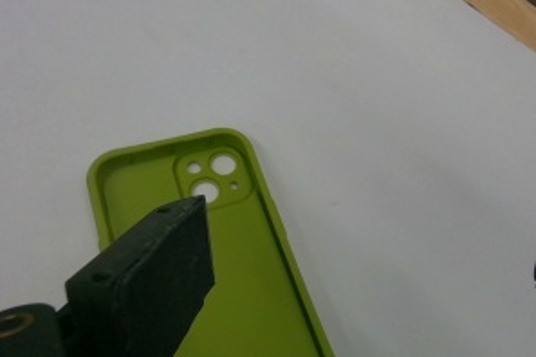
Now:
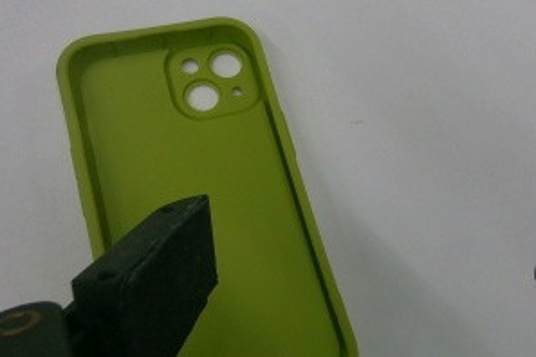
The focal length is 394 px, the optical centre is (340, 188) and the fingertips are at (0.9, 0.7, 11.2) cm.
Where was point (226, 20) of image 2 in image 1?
[222, 130]
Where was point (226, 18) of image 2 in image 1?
[222, 128]
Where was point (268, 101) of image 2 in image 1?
[260, 192]
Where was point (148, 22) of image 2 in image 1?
[159, 136]
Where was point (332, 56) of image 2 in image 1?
[311, 151]
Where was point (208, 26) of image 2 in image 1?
[208, 135]
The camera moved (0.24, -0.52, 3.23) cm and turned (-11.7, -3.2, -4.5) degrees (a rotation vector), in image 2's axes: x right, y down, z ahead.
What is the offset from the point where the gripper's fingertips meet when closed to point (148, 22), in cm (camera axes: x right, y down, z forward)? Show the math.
Match in image 1: (159, 136)
Lens distortion: small
With the camera's turn undone = (159, 136) rotated by (11.7, 3.2, 4.5) degrees = (184, 39)
Parallax in x = 184 - 148 = 36 px
Pixels from centre = 184 - 340 = -156 px
Depth = (focal length * move right - pixels from centre * move ahead) / parallax = (394 * 0.24 - (-156) * 3.23) / 36 = (94.56 - (-503.88)) / 36 = 598.44 / 36 = 16.6 cm
Right of the camera = (x - centre x) * depth / focal length = (148 - 340) * 16.6 / 394 = -8.1 cm
Down from the camera = (y - centre y) * depth / focal length = (22 - 188) * 16.6 / 394 = -7.0 cm
Offset = (right, down, depth) - fingertips = (-8.1, -7.0, 16.6) - (0.9, 0.7, 11.2) = (-9.0, -7.7, 5.4) cm
Is that point where the fingertips would close? no
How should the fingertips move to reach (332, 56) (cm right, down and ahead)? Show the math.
Match in image 1: (311, 151)
Lens distortion: small
With the camera's turn undone = (311, 151) rotated by (11.7, 3.2, 4.5) degrees = (339, 66)
Parallax in y = 66 - 56 = 10 px
Pixels from centre = 66 - 188 = -122 px
Depth = (focal length * move down - pixels from centre * move ahead) / parallax = (394 * (-0.52) - (-122) * 3.23) / 10 = (-204.88 - (-394.06)) / 10 = 189.18 / 10 = 18.9 cm
Right of the camera = (x - centre x) * depth / focal length = (332 - 340) * 18.9 / 394 = -0.4 cm
Down from the camera = (y - centre y) * depth / focal length = (56 - 188) * 18.9 / 394 = -6.3 cm
Offset = (right, down, depth) - fingertips = (-0.4, -6.3, 18.9) - (0.9, 0.7, 11.2) = (-1.3, -7.0, 7.7) cm
Is that point where the fingertips would close? no
